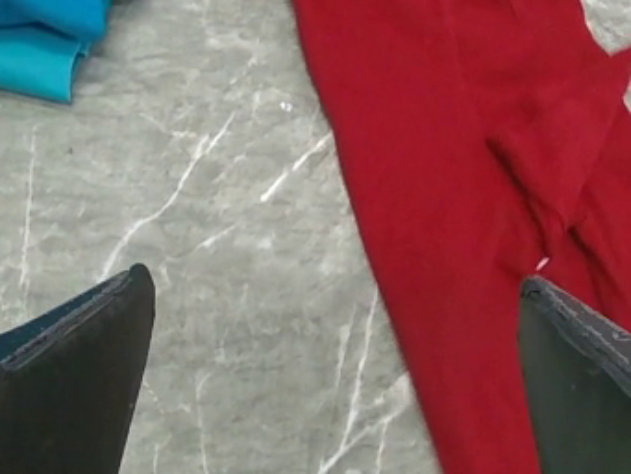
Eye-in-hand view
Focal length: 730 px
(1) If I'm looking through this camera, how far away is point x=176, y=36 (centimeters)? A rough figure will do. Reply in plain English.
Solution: The depth is 44 cm.
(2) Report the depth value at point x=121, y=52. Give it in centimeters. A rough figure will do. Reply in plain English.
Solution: Estimated at 42 cm.
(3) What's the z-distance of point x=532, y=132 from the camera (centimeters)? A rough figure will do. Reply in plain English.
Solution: 48 cm, roughly.
